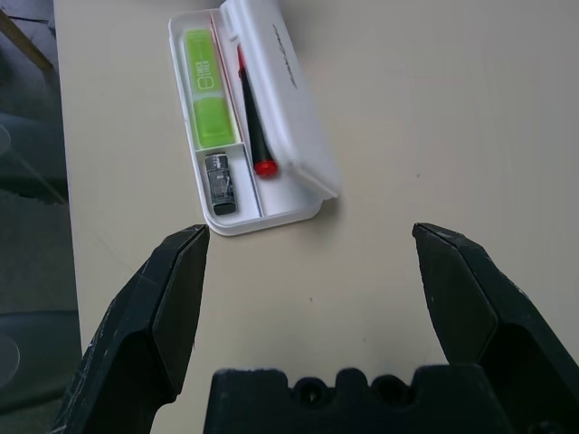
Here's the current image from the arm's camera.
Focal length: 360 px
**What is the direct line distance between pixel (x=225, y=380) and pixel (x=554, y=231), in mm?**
300 mm

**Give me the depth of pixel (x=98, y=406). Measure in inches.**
2.4 in

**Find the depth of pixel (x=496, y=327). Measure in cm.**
7.6 cm

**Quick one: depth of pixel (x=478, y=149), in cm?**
28.9 cm

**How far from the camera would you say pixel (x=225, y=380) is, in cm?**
6.2 cm

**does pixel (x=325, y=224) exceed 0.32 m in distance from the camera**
no

